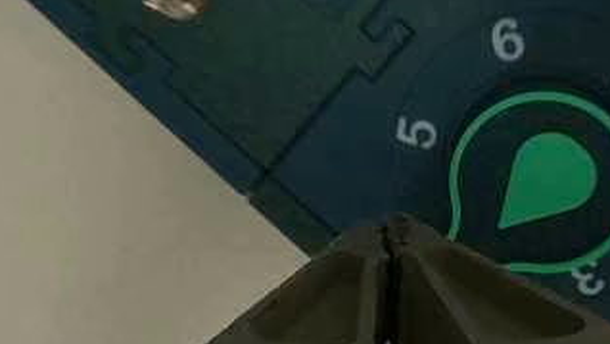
(1) How wide should I open the fingers to get around the green knob, in millimetres? Leave out the unit.
Solution: 20
(2) From this vantage point, how far off is the green knob, in millimetres? Leave out the unit.
Solution: 183
